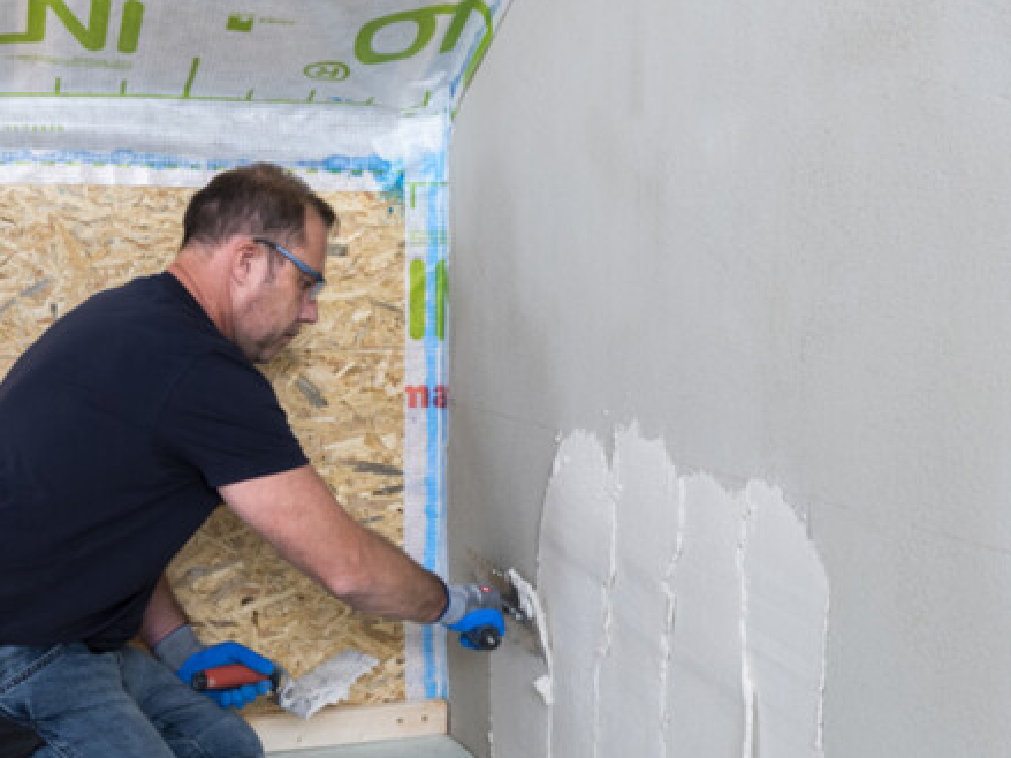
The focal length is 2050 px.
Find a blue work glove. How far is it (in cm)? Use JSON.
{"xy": [217, 666], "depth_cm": 253.5}
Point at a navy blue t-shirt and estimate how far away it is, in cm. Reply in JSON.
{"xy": [81, 487], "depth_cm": 224.2}
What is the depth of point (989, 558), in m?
1.65
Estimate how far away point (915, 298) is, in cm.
171.6
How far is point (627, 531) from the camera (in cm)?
216.3
